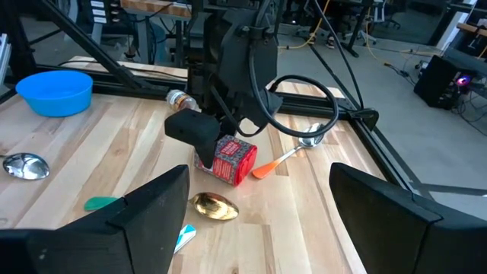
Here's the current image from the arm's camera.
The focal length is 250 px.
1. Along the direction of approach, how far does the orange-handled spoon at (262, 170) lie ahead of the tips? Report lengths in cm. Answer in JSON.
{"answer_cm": 27.5}
